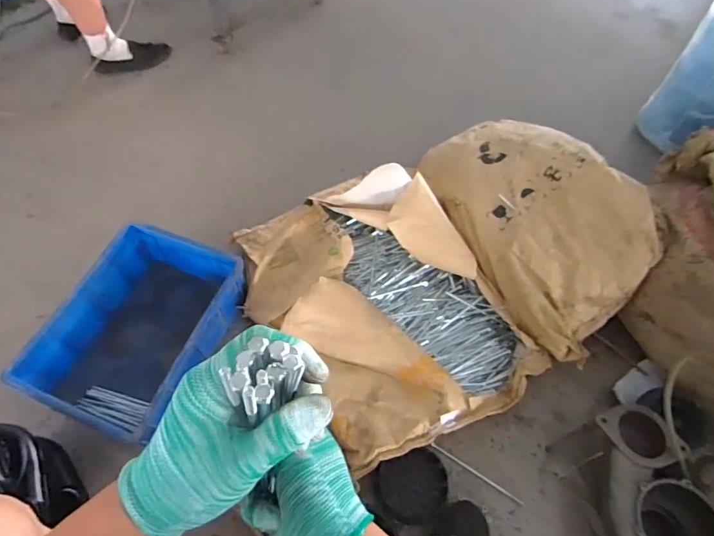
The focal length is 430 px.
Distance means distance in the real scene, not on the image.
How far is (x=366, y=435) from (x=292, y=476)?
0.52 meters

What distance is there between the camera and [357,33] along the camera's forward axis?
1.68m

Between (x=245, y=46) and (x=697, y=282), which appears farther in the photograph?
(x=245, y=46)

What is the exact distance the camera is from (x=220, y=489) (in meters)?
0.24

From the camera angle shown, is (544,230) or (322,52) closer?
(544,230)

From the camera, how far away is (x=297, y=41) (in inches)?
64.01

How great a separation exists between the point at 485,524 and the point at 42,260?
3.874ft

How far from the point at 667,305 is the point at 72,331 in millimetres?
1192

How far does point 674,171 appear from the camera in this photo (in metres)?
1.02

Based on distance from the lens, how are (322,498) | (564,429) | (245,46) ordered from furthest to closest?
(245,46) → (564,429) → (322,498)

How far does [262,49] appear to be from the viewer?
1.57m

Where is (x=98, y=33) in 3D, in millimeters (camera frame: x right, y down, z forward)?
(-801, -723, 1277)

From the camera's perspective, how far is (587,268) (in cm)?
85.5

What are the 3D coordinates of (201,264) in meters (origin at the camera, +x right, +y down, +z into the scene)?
(-0.340, -0.008, 0.911)

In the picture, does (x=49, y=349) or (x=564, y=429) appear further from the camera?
(x=564, y=429)

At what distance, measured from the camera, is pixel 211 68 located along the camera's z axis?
147.8cm

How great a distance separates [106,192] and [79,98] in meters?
0.44

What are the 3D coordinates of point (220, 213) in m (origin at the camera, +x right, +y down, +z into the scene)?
(-0.381, -0.152, 1.170)

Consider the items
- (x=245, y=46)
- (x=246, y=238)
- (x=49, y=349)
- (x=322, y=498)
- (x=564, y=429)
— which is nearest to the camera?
(x=322, y=498)

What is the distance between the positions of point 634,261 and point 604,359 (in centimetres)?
23.4

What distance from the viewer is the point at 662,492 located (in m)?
0.78

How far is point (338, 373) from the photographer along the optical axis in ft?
2.77

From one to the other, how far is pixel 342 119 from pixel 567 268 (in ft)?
3.68
